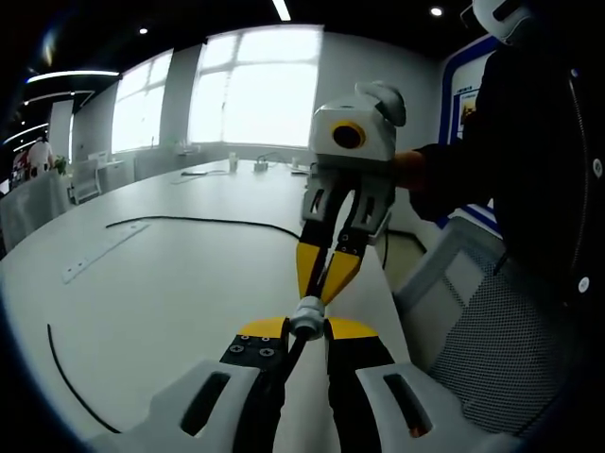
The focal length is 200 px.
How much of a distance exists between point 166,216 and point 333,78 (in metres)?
2.287

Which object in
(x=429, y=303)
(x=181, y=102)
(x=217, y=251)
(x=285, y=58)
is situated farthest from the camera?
(x=181, y=102)

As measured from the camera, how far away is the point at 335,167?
188 millimetres

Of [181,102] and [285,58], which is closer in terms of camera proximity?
[285,58]

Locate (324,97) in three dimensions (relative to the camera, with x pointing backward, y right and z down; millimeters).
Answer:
(-1941, 217, -1501)

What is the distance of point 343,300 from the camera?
11.18 inches

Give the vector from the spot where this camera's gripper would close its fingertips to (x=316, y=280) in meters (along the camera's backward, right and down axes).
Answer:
(-0.043, 0.005, -0.016)

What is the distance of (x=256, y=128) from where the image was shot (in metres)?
2.239

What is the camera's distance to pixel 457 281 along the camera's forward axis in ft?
0.688

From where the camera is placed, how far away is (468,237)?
0.211 meters

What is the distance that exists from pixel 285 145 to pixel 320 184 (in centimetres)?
231.1

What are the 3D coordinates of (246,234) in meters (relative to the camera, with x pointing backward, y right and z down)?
(-0.443, -0.136, 0.015)

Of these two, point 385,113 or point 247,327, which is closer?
point 247,327

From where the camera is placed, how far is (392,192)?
0.176 meters

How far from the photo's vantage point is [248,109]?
2.137 metres

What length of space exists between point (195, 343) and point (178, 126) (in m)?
3.207

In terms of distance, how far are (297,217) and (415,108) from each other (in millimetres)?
2250

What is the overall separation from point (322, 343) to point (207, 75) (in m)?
3.232

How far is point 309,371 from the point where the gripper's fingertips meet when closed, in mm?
109

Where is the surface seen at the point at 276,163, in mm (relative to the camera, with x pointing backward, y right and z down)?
(-1812, -277, -610)

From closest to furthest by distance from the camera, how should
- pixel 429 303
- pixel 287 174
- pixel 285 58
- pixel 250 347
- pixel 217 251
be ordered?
1. pixel 250 347
2. pixel 429 303
3. pixel 217 251
4. pixel 287 174
5. pixel 285 58

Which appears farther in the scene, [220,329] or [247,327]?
[220,329]

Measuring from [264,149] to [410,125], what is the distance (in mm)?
1798

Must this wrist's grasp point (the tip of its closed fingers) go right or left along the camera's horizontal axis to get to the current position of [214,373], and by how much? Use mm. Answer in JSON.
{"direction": "left", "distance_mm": 36}

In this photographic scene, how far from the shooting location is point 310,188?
19.3cm

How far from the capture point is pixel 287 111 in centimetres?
210.7

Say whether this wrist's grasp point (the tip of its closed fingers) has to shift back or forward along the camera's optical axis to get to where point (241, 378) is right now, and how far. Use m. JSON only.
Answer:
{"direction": "back", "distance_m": 0.065}
